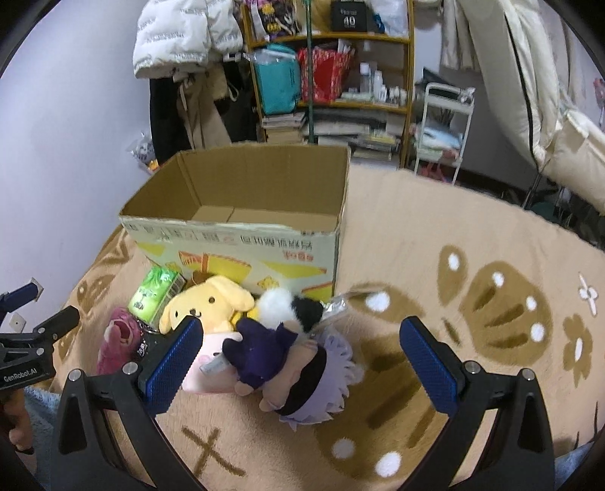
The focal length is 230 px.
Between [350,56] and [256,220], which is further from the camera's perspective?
[350,56]

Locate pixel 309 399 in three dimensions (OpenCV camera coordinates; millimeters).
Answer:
(6, 112, 150)

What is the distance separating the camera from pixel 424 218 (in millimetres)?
327

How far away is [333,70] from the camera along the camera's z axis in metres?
0.739

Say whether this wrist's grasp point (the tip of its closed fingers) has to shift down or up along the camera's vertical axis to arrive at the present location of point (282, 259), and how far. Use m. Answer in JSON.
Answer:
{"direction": "up", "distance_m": 0.029}

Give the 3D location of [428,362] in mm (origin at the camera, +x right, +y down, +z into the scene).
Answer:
(48, 43, 72)

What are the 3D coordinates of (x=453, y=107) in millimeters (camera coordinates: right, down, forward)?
(537, -507, 581)

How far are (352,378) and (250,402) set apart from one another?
0.329 feet

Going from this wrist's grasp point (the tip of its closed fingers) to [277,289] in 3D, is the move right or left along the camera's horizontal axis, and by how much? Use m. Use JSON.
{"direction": "left", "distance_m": 0.024}

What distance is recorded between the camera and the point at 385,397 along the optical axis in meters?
0.176

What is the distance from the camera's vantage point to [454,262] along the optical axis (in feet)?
0.868

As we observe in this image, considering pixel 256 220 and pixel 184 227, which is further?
pixel 256 220

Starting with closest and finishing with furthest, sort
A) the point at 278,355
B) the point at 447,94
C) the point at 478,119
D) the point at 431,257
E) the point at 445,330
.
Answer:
the point at 278,355 → the point at 445,330 → the point at 431,257 → the point at 447,94 → the point at 478,119

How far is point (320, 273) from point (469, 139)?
52.80 inches

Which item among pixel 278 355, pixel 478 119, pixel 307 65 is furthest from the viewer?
pixel 478 119

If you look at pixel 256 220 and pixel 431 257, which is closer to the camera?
pixel 431 257

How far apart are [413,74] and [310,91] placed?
43.2 centimetres

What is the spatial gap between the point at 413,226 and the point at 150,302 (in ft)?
1.205

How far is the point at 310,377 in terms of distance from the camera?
0.156 m

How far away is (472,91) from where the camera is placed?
51.0 cm

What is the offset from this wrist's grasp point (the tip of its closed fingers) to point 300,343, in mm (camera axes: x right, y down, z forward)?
(-2, 39, 50)

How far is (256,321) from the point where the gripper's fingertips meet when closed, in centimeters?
5.5

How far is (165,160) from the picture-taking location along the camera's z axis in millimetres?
931

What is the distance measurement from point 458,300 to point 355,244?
0.503 ft

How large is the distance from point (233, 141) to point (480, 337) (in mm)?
1209

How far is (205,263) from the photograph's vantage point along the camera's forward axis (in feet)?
0.752

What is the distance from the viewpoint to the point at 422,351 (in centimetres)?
7.9
